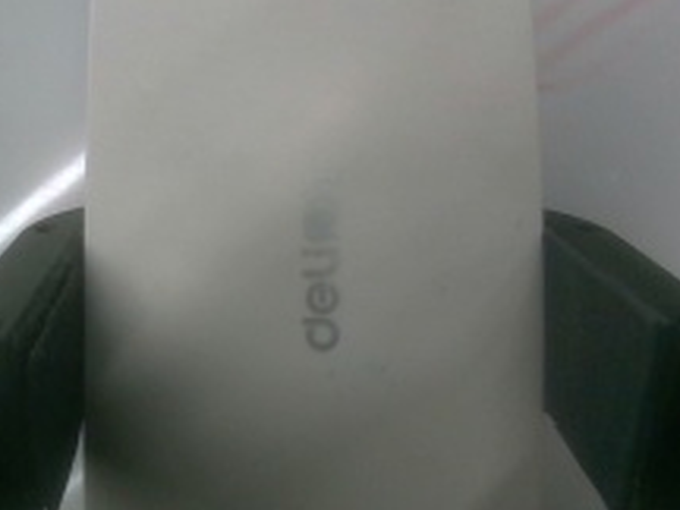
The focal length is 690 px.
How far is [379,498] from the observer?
0.089 m

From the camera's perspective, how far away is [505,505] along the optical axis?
94 mm

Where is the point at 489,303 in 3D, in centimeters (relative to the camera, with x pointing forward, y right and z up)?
(9.4, 1.9, -0.6)

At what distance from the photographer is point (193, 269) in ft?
0.283

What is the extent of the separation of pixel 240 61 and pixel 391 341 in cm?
4.2

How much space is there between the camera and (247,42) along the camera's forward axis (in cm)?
8.9

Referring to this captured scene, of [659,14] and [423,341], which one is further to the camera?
[659,14]

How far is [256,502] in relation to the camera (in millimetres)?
87

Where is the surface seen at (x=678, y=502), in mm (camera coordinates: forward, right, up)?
(78, 35, -26)

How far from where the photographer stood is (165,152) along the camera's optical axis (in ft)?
0.284

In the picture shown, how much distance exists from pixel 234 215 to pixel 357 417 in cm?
3.0

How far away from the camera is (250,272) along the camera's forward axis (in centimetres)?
8.7

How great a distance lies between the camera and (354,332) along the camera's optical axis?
89 millimetres

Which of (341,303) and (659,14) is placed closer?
(341,303)

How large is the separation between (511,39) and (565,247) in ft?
0.097
